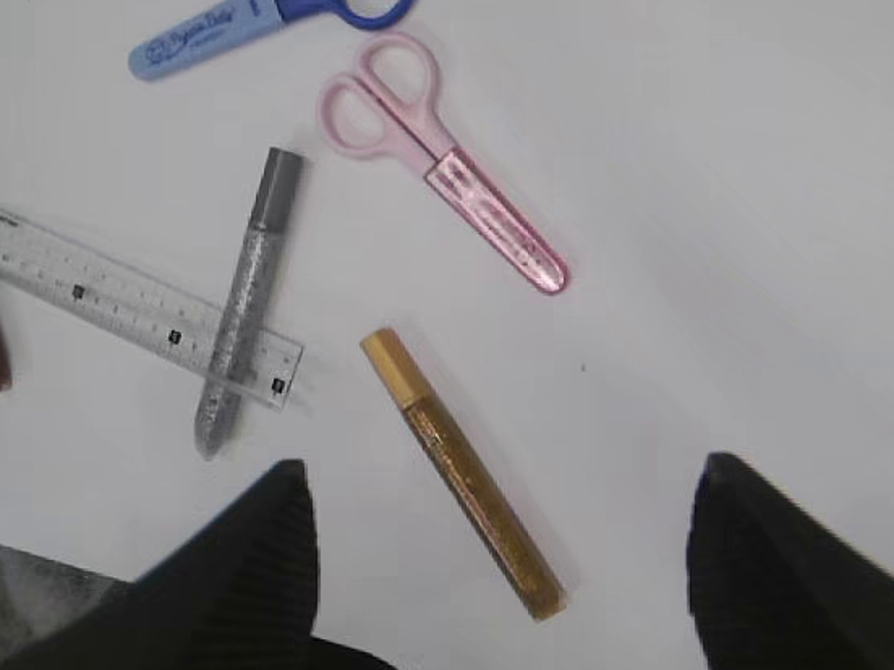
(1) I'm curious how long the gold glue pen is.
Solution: 13 centimetres.
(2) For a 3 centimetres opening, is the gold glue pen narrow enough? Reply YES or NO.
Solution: YES.
